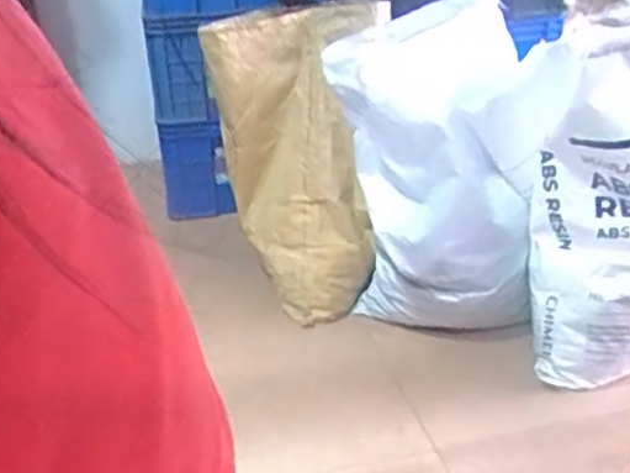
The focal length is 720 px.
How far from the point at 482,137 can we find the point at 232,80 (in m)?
0.730

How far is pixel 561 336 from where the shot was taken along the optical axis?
140.6cm

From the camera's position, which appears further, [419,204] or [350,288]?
[350,288]

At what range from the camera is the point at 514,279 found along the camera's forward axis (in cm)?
149.8

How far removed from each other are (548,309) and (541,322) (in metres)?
0.042

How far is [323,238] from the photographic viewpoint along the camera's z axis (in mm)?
1671

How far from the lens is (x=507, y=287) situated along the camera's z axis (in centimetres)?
150.4

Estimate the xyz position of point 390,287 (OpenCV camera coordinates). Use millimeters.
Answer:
(164, 111, 1581)

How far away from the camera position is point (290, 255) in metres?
1.689

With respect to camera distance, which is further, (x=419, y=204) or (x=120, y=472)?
(x=419, y=204)

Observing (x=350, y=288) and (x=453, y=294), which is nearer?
(x=453, y=294)

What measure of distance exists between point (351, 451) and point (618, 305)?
0.577 m

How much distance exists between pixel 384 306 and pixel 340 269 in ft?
0.475

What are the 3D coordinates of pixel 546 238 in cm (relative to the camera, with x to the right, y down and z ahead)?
(46.5, 0.5, 145.6)

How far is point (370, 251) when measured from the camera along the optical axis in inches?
65.44

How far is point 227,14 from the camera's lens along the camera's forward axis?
1.911m

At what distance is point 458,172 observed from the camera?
1.382 meters

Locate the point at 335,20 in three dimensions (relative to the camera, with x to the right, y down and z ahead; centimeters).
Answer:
(4.9, -50.2, 167.6)

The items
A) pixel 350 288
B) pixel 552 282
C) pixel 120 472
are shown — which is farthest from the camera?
pixel 350 288

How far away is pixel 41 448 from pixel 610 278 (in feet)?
4.483

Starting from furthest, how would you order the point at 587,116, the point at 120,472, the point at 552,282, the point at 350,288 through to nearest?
the point at 350,288 > the point at 552,282 > the point at 587,116 > the point at 120,472

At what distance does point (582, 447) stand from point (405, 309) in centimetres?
49.7

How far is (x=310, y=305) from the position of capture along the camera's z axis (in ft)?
5.393
